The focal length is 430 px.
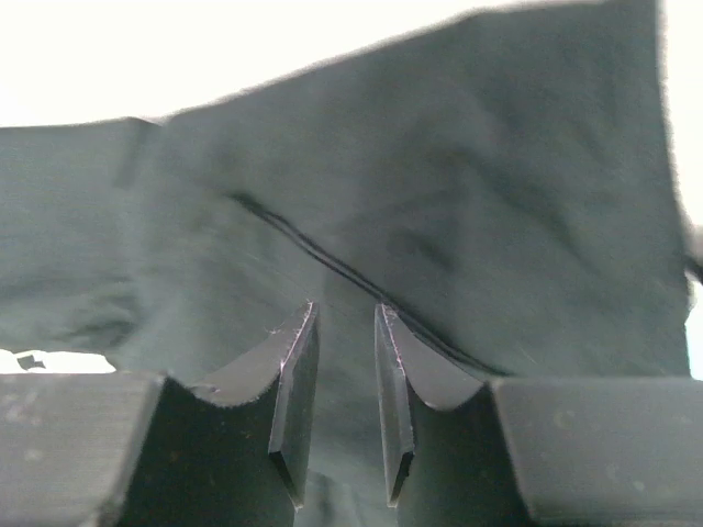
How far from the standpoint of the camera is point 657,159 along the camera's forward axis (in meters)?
0.130

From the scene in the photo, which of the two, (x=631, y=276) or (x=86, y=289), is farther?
(x=86, y=289)

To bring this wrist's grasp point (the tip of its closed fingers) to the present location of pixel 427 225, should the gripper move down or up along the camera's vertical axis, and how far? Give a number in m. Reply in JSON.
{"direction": "up", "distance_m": 0.032}

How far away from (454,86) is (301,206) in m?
0.069

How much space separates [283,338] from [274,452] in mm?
39

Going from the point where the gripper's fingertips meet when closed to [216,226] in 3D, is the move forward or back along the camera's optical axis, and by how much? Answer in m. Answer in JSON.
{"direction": "forward", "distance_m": 0.020}

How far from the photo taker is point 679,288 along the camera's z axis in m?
0.136

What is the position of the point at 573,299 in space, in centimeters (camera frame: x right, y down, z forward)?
(7.4, 1.2, 14.4)

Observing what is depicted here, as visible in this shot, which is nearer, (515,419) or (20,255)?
(515,419)

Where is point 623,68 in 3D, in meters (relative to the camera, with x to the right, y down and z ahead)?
(0.081, -0.058, 0.127)

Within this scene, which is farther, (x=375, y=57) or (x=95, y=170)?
(x=95, y=170)

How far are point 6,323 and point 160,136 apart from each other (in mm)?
149

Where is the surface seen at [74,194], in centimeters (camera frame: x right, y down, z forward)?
(-13.1, -3.2, 19.9)

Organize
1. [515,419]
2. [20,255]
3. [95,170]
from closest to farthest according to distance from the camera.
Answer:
[515,419] → [95,170] → [20,255]

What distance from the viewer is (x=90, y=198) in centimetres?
19.8

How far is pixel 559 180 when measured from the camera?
0.137 meters

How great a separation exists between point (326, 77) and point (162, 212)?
0.268 ft

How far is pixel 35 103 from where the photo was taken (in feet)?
0.640

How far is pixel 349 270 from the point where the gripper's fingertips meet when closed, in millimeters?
22

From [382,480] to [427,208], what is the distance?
0.377 ft

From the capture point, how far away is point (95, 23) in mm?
176

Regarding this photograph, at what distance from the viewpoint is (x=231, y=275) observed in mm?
174

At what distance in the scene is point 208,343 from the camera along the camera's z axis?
179 millimetres

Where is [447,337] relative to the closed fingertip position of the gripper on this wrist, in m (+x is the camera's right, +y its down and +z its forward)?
(0.038, 0.010, 0.011)

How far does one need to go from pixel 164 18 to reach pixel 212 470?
177mm

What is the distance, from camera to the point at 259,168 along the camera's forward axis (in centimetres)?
16.0

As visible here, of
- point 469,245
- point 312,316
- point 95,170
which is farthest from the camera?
point 95,170
